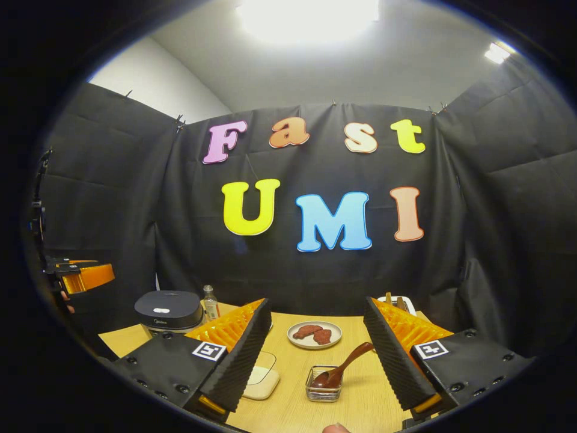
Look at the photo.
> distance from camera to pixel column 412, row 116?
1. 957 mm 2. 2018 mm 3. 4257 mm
1
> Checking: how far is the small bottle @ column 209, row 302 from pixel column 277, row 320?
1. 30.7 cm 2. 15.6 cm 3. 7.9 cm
1
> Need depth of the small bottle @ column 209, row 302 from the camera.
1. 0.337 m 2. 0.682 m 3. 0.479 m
2
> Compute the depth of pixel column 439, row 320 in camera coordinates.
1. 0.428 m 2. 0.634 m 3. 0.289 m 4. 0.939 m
2
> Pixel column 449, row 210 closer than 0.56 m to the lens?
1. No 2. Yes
1
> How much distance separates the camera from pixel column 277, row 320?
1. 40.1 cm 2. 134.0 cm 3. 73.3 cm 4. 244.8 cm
3
